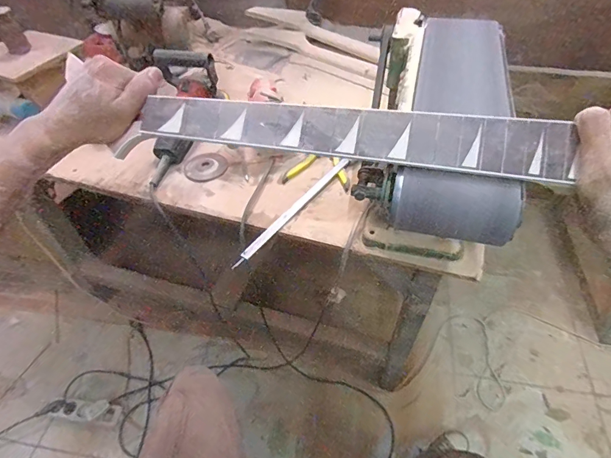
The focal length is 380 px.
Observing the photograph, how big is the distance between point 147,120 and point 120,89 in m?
0.041

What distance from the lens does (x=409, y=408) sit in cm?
113.1

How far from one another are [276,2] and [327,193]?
83.2cm

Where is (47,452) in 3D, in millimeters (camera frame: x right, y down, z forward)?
(-738, 639, 1077)

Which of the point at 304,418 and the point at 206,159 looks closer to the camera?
the point at 206,159

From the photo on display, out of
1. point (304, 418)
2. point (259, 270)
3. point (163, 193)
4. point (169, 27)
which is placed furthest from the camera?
point (259, 270)

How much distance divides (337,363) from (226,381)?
1.171ft

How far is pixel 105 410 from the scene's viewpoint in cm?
111.9

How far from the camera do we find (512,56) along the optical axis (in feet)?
3.748

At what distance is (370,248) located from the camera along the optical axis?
62.4cm

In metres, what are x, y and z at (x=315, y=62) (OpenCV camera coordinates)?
(0.027, -0.465, 1.050)

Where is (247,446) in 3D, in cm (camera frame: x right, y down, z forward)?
(-16.2, 61.1, 105.6)

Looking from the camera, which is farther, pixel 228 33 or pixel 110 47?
pixel 228 33

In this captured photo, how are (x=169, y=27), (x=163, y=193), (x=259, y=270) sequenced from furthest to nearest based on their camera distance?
1. (x=259, y=270)
2. (x=169, y=27)
3. (x=163, y=193)

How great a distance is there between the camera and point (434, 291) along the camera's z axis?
4.395 feet

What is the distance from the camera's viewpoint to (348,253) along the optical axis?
2.069 feet

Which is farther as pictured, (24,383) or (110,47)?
(24,383)

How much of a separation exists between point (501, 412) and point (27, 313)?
1.617m

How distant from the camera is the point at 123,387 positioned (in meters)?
1.175

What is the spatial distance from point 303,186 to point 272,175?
0.067m

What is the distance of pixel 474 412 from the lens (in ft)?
3.641

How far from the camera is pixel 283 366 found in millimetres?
1185

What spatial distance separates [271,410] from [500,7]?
1.333 metres
